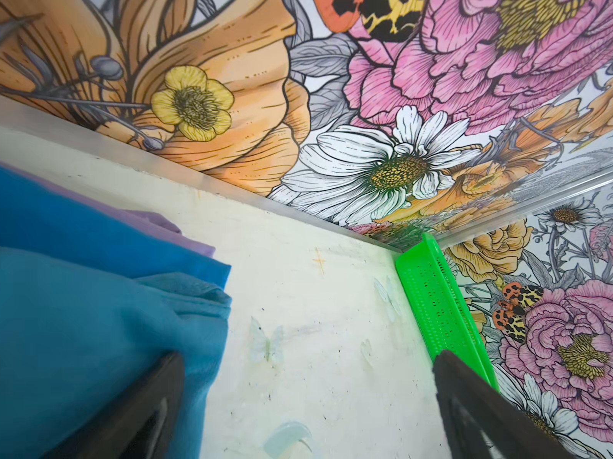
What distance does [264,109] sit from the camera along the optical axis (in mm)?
215

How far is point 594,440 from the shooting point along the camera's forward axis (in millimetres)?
624

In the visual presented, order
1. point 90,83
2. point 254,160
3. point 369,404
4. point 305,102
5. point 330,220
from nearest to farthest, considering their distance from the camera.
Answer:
point 90,83 < point 305,102 < point 254,160 < point 369,404 < point 330,220

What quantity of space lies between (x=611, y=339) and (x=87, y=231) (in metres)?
1.01

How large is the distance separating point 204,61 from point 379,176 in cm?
26.8

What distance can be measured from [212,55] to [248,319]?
0.594ft

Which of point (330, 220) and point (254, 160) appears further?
point (330, 220)

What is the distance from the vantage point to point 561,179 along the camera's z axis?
2.085 feet

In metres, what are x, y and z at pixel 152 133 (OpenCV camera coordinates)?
(-0.123, -0.072, 0.206)

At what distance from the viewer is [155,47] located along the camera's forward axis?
0.504 feet

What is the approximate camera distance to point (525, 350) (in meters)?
0.71

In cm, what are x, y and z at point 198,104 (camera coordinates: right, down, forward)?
(-8.2, -8.9, 19.5)

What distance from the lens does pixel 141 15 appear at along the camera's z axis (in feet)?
0.45

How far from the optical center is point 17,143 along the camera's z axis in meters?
0.13

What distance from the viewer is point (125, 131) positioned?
0.648ft

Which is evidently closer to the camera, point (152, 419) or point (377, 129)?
point (152, 419)

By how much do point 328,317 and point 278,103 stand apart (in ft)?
0.74
